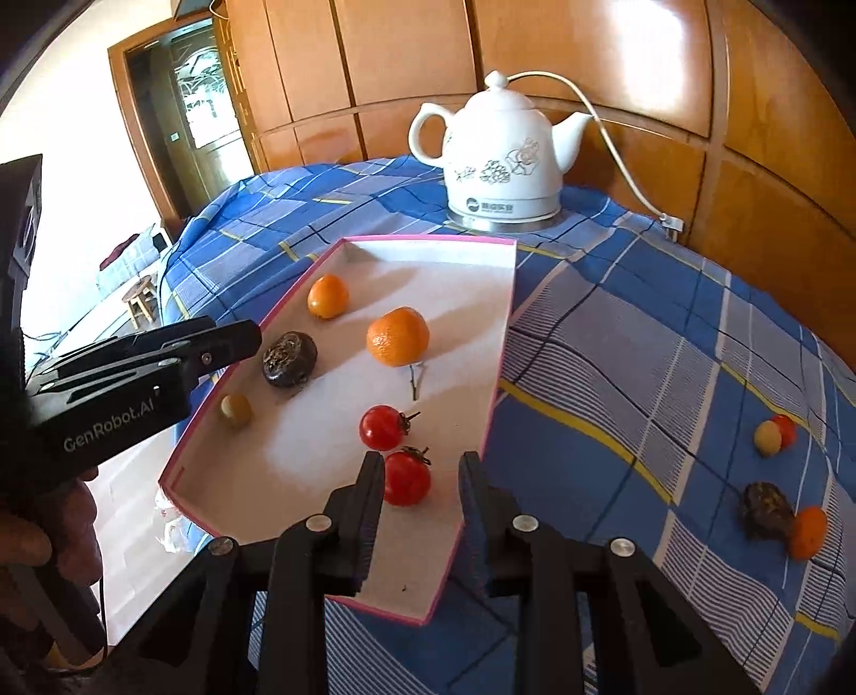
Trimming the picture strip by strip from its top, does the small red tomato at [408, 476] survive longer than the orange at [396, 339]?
yes
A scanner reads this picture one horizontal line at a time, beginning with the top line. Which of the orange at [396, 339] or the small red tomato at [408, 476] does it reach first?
the orange
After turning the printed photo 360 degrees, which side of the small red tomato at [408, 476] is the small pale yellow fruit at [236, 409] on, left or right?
left
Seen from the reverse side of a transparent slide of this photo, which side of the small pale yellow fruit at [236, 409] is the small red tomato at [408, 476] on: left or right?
left
